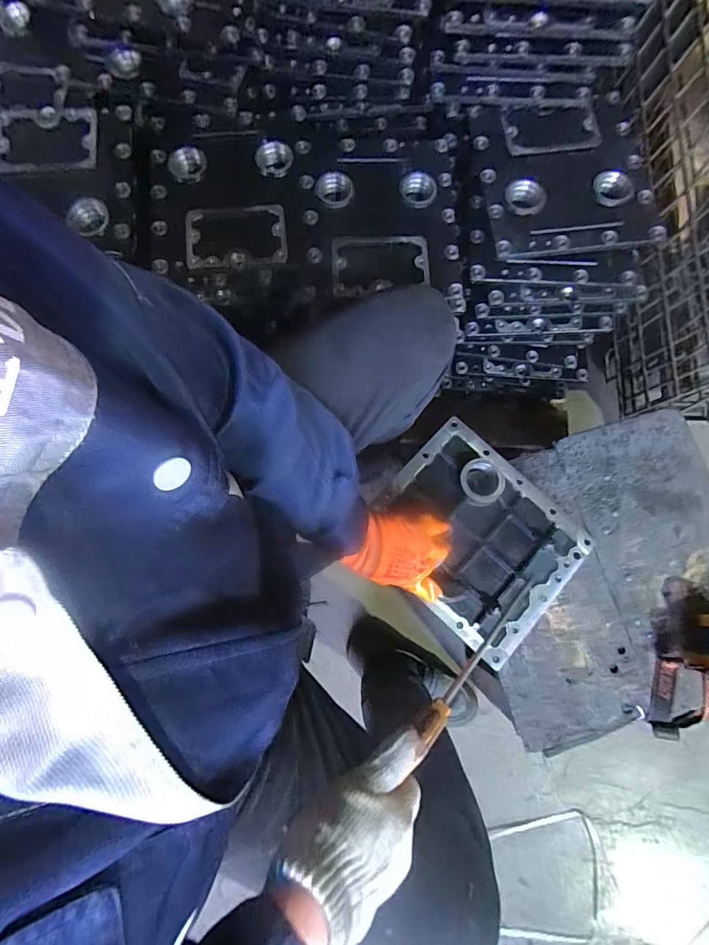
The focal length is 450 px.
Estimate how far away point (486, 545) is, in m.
0.561
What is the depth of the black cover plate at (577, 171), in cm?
58.7
